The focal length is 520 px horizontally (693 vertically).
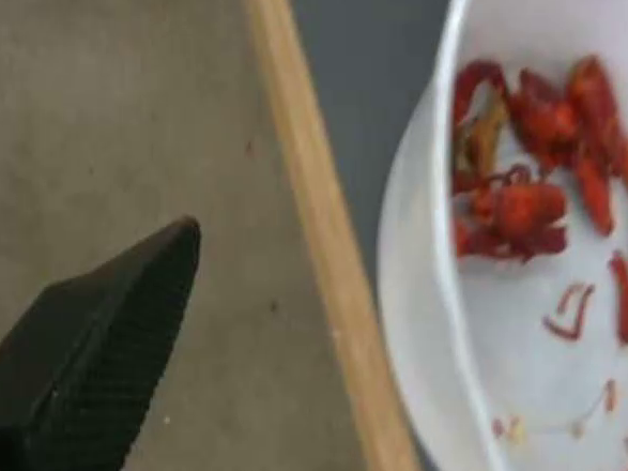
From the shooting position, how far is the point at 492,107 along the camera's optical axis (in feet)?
0.88

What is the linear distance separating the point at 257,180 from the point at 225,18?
269mm

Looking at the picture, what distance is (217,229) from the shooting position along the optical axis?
3.382 feet

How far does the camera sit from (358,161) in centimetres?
25.9

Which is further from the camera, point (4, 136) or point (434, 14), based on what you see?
point (4, 136)

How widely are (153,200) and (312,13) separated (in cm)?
80.2

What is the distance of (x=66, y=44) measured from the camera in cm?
102.3

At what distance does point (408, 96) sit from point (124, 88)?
0.88 meters

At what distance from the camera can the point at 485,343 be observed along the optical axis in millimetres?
256

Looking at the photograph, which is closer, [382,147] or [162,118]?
[382,147]

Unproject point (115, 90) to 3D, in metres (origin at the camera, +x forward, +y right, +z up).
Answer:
(1.029, -0.372, 0.206)

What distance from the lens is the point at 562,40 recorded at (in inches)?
10.73

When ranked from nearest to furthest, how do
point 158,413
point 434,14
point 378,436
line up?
1. point 378,436
2. point 434,14
3. point 158,413

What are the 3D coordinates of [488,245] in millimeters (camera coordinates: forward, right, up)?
(249, 86, -4)

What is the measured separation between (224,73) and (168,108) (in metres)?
0.12

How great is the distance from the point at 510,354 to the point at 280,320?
79.4cm

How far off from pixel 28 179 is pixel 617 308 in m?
0.96

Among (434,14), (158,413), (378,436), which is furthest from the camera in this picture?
(158,413)

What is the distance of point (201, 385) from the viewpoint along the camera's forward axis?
3.202ft

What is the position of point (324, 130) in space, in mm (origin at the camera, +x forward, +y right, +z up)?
(257, 6, 39)

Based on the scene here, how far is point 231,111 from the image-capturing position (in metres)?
1.08

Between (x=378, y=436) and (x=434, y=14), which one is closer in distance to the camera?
(x=378, y=436)

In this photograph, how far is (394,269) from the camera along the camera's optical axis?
21.4cm
